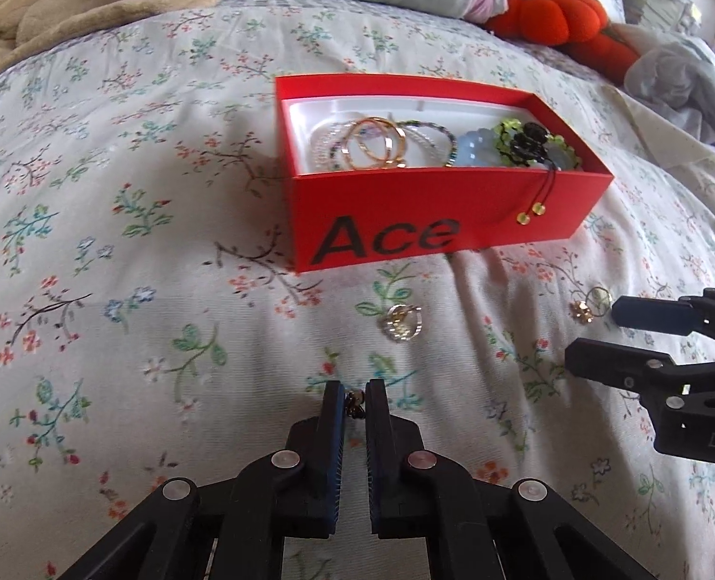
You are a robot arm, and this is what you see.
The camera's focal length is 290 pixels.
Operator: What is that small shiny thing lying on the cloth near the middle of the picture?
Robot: It looks like a small piece of jewelry, probably a ring, with a sparkly decoration.
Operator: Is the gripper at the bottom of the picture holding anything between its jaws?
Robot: Yes, it has a tiny, dark, shiny item between its jaw tips, possibly a piece of jewelry.
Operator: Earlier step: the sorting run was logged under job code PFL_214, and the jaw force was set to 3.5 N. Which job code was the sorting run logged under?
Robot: The sorting run was logged under job code PFL_214.
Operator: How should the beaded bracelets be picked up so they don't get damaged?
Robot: Grip them gently by the beads and lift slowly, without pulling on the cord or snagging other pieces.
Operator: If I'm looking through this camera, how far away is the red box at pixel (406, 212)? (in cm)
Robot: 14.5 centimeters.
